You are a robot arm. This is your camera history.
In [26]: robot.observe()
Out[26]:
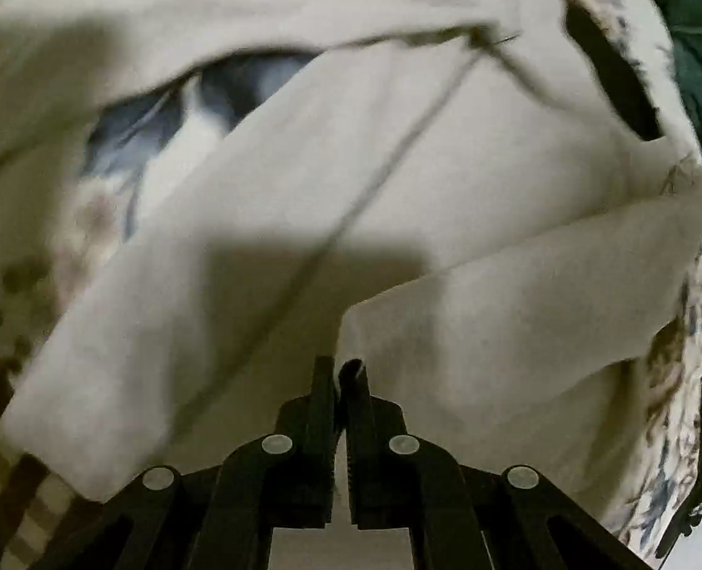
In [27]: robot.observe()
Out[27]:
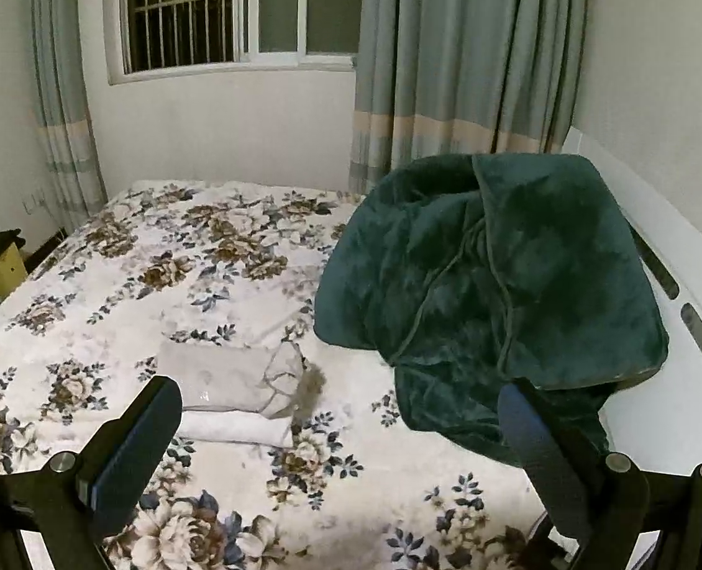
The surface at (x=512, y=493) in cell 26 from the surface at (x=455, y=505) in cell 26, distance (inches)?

0.5 inches.

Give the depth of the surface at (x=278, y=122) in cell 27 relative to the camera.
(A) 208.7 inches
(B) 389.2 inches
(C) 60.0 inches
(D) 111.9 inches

(C) 60.0 inches

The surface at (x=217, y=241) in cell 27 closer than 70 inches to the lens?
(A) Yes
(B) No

(A) Yes

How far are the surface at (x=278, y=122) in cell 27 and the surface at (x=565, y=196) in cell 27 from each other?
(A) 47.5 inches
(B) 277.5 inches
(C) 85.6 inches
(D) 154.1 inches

(A) 47.5 inches

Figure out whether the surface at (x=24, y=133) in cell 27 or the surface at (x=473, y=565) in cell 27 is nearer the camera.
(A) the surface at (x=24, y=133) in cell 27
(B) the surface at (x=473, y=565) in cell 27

(B) the surface at (x=473, y=565) in cell 27

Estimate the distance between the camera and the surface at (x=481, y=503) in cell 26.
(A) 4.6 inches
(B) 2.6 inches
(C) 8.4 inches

(B) 2.6 inches

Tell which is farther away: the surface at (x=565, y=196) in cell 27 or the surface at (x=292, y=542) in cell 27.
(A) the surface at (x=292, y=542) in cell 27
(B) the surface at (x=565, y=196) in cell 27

(B) the surface at (x=565, y=196) in cell 27

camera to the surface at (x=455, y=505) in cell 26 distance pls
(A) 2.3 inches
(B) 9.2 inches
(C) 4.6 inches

(A) 2.3 inches

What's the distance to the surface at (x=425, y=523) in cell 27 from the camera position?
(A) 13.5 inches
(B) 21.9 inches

(B) 21.9 inches

